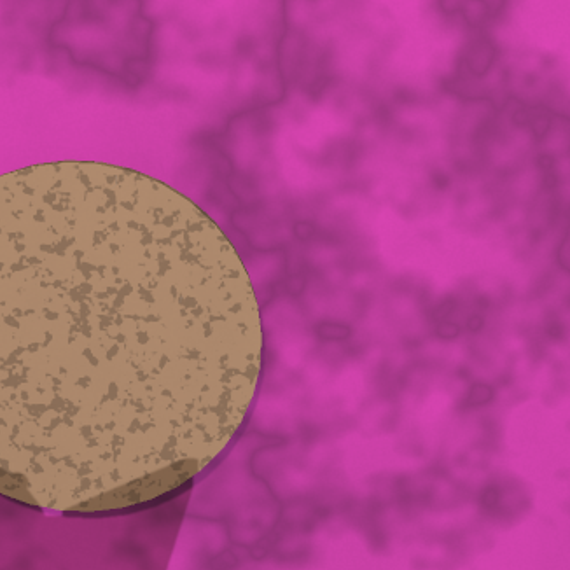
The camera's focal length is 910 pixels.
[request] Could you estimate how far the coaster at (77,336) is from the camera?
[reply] The range from the camera to the coaster at (77,336) is 0.228 meters.
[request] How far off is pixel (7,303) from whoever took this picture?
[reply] In this image, the depth of pixel (7,303) is roughly 0.225 meters.
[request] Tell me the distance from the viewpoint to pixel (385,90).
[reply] Measured from the camera, pixel (385,90) is 0.220 meters away.
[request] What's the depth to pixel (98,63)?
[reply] In this image, the depth of pixel (98,63) is roughly 0.214 meters.
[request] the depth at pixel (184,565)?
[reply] From the lens, pixel (184,565) is about 0.252 meters away.
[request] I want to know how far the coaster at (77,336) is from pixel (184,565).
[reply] Going straight from the coaster at (77,336) to pixel (184,565) covers 0.072 meters.
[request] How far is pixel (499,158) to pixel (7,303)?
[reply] The distance from pixel (499,158) to pixel (7,303) is 0.127 meters.
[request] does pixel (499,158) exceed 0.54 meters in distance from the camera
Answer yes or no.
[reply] No.
